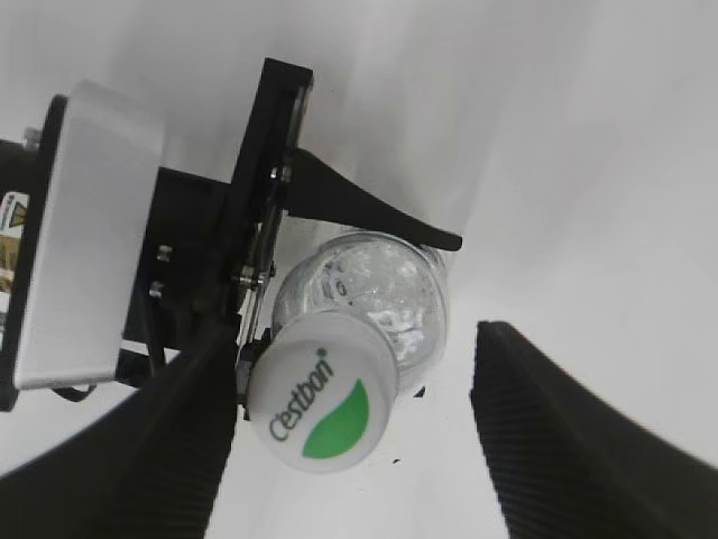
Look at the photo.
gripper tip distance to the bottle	1.4 cm.
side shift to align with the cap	Left 0.6 cm.
